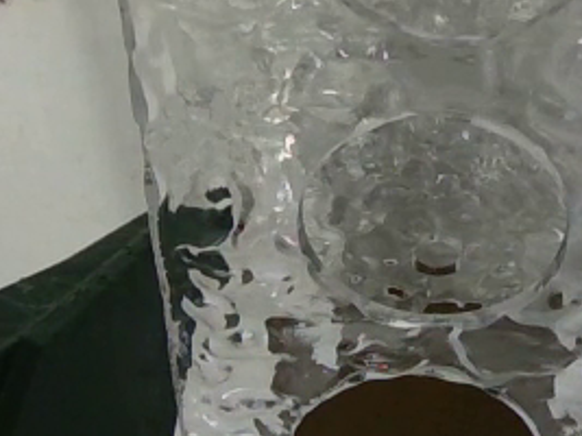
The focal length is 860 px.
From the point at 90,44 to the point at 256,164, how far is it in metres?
0.097

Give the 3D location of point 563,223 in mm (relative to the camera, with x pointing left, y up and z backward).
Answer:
(-35, -1, -107)

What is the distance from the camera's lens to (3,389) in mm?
86

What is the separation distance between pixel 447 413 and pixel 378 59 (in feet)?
0.194

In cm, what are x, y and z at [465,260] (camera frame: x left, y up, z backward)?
(-2.3, -0.6, -11.2)

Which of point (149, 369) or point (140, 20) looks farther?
point (149, 369)

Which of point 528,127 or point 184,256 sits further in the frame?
point 184,256

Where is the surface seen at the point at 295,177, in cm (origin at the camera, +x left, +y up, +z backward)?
(-0.1, 0.5, -10.9)

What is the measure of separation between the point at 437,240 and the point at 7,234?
15.1 cm

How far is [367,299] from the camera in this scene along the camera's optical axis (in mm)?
119

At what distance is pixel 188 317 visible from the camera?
0.127 meters

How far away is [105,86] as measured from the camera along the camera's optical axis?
0.198 m

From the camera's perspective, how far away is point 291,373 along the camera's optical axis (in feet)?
0.428

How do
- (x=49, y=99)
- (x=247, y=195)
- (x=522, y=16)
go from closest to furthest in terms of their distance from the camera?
1. (x=522, y=16)
2. (x=247, y=195)
3. (x=49, y=99)

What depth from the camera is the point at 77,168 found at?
0.215 metres

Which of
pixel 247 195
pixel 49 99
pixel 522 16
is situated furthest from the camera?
pixel 49 99

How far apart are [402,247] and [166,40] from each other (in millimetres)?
40

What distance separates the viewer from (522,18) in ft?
0.302

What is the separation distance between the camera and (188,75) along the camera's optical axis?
0.104m

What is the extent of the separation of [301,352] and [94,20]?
0.096 metres

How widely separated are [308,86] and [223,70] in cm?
1.0

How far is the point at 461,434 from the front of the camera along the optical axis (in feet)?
0.437

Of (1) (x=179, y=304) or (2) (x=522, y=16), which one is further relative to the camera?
(1) (x=179, y=304)
